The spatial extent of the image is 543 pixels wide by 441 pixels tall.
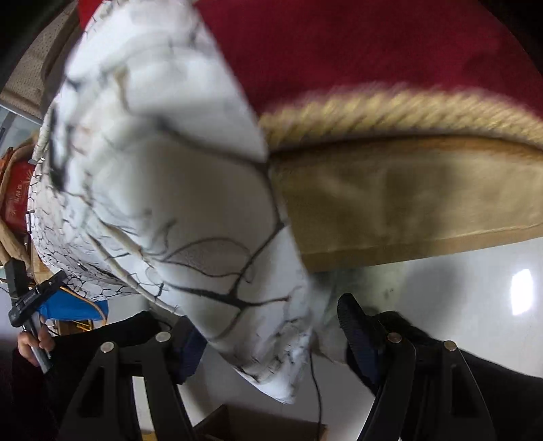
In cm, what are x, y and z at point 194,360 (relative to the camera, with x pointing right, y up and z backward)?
(-3.6, -5.5, -7.4)

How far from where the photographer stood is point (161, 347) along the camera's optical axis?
0.065 m

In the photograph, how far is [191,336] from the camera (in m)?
0.075

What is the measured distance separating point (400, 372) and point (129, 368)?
0.336ft

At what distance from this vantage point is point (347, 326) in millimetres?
94

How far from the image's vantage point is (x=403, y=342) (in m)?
0.062

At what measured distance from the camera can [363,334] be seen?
2.97 inches

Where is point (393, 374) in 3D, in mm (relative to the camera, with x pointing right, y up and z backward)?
(39, -46, -49)

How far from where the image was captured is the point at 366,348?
7.1 cm

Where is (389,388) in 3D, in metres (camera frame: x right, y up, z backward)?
(0.035, -0.048, -0.044)

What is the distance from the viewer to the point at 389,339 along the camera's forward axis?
6.7cm

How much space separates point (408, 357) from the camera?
54 millimetres

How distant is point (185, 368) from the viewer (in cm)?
6.6
